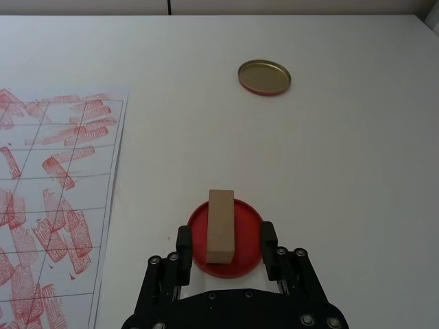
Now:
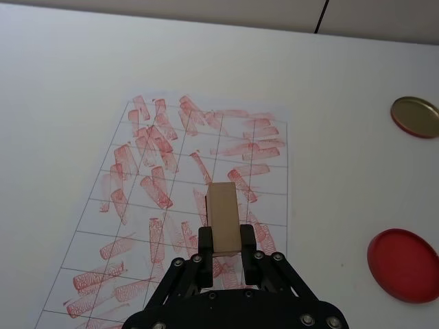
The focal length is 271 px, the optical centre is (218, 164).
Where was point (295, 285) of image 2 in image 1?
on the gripper
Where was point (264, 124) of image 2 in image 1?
[95, 105]
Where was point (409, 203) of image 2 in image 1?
[248, 160]
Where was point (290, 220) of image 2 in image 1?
[111, 200]
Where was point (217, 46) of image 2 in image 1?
[55, 37]
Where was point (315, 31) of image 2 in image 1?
[169, 13]
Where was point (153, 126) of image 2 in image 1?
out of view
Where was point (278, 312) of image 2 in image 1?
on the gripper
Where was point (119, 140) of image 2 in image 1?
out of view
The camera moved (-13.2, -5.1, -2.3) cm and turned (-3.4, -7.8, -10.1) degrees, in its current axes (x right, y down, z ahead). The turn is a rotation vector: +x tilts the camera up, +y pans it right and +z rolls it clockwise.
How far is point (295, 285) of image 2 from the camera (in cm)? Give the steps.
In image 1: it moves with the camera, so can't triangulate
Estimated depth ≈ 12.8 cm
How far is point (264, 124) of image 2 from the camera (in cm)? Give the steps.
In image 1: (95, 105)
Lens distortion: small
Corrected for the turn = (95, 105) rotated by (3.4, 7.8, 10.1) degrees = (148, 74)
Shift in x = 148 − 264 = -116 px
Pixels from centre = 148 − 218 = -70 px
Depth = (focal length × move right − pixels from centre × move ahead) / shift = (271 × (-13.2) − (-70) × (-2.3)) / (-116) = (-3577.2 − 161) / (-116) = -3738.2 / (-116) = 32.2 cm
